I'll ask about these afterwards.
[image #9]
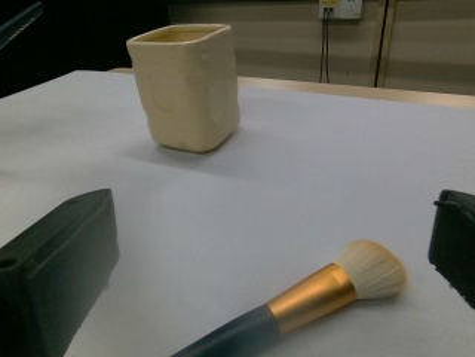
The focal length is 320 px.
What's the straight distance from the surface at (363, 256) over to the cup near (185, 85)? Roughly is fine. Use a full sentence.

The straight-line distance between the surface at (363, 256) and the cup near (185, 85) is 0.20 m.

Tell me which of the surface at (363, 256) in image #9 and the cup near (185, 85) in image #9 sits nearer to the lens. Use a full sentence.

Comparing how far the surface at (363, 256) in image #9 and the cup near (185, 85) in image #9 are from the camera, the nearer is the surface at (363, 256) in image #9.

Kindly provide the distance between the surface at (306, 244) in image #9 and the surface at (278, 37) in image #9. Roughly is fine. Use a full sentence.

Measured in 3D, the distance from the surface at (306, 244) in image #9 to the surface at (278, 37) in image #9 is 1.48 m.

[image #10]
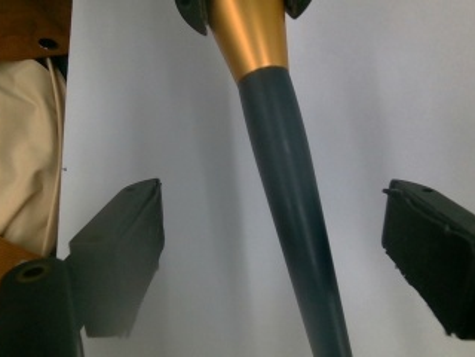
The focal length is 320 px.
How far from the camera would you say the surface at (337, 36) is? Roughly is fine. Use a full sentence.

The photo places the surface at (337, 36) at a depth of 0.20 m.

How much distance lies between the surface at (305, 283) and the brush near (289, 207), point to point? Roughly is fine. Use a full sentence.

A string stretched from the surface at (305, 283) to the brush near (289, 207) would measure 0.02 m.

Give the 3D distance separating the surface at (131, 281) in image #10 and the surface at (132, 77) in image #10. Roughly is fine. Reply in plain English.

Straight-line distance, the surface at (131, 281) in image #10 to the surface at (132, 77) in image #10: 0.17 m.

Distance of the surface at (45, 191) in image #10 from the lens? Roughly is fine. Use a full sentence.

The surface at (45, 191) in image #10 has a depth from the camera of 0.25 m.

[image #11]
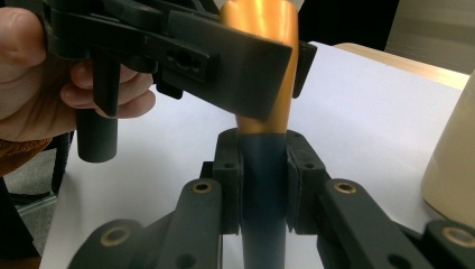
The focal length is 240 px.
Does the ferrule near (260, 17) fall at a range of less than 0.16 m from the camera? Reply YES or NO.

YES.

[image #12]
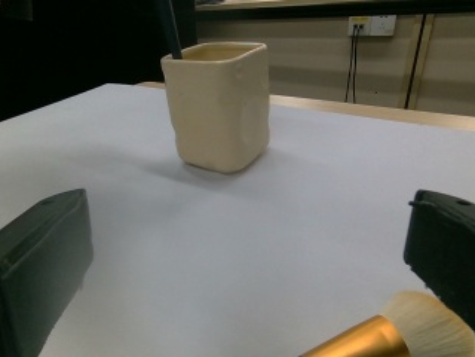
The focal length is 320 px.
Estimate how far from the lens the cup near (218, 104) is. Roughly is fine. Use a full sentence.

The cup near (218, 104) lies at roughly 0.27 m from the camera.

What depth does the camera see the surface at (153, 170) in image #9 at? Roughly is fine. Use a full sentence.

Relative to the camera, the surface at (153, 170) in image #9 sits at a depth of 0.31 m.

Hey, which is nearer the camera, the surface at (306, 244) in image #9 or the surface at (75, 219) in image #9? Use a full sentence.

Comparing how far the surface at (306, 244) in image #9 and the surface at (75, 219) in image #9 are from the camera, the nearer is the surface at (75, 219) in image #9.

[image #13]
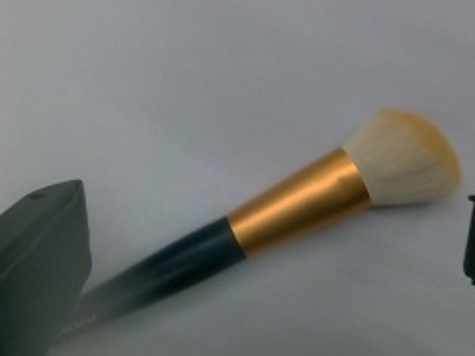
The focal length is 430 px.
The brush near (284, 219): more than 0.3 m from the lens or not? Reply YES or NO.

NO.

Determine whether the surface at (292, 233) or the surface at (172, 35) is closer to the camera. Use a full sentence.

Comparing the surface at (292, 233) with the surface at (172, 35), the nearer to the camera is the surface at (292, 233).

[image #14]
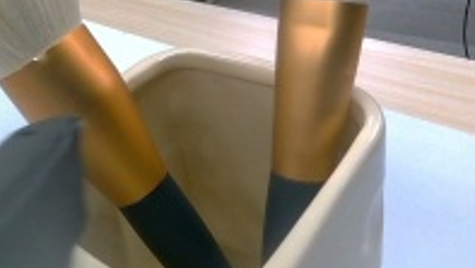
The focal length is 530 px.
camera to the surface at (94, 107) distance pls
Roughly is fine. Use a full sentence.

The distance between the lens and the surface at (94, 107) is 0.13 m.

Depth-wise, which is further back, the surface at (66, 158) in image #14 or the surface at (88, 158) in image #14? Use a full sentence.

Ranking the surface at (66, 158) in image #14 and the surface at (88, 158) in image #14 by depth, the farther comes out as the surface at (88, 158) in image #14.

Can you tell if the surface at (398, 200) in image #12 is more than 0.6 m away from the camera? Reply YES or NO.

NO.

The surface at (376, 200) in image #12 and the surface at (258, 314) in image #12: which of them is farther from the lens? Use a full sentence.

From the camera's viewpoint, the farther of the surface at (376, 200) in image #12 and the surface at (258, 314) in image #12 is the surface at (376, 200) in image #12.

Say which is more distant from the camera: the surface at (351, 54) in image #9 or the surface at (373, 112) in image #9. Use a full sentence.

Looking at the surface at (351, 54) in image #9 and the surface at (373, 112) in image #9, the one further back is the surface at (351, 54) in image #9.

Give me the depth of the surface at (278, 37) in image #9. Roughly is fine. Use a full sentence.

In camera coordinates, the surface at (278, 37) in image #9 has a depth of 1.51 m.

